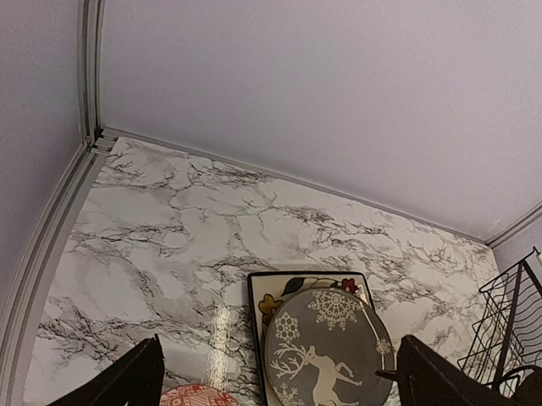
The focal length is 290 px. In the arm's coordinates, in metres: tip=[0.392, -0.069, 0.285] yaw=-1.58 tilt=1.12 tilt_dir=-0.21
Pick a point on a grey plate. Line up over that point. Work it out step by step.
Grey plate: pixel (328, 342)
Spot straight below the gripper: (192, 379)
Offset right in the picture ~ 0.182 m
Offset up in the picture ~ 0.059 m
Picture right, in the arm's axes = (cos(yaw), sin(yaw)) = (cos(-1.58), sin(-1.58)) = (-0.009, -1.000)
Picture up, in the arm's axes = (-sin(yaw), cos(yaw)) = (1.000, -0.009)
Move = offset right * picture right + offset up * picture up = 0.182 * (-0.009, -1.000) + 0.059 * (1.000, -0.009) = (0.057, -0.183) m
Goal = tip + move = (0.392, -0.069) + (0.057, -0.183) = (0.449, -0.252) m
Length of the move = sqrt(0.057**2 + (-0.183)**2) = 0.192 m
Lined up before moving (within 0.02 m)? 0.192 >= 0.02, so no
